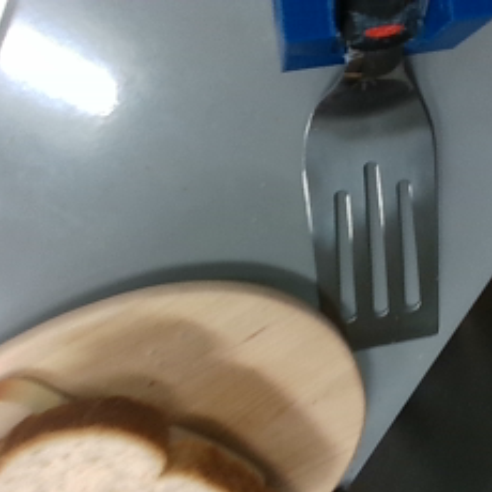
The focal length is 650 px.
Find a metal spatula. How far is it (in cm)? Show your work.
Position in the image: (371, 146)
Edges: (304, 175), (434, 172)
Apparent span = sqrt((434 - 304)^2 + (175 - 172)^2) = 130 px
True span ≈ 4.2 cm
Distance = focal length * true span / apparent span = 650 * 4.2 / 130 = 21.0 cm
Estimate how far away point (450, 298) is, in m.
0.234
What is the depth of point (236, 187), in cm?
20.6
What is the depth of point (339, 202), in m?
0.211
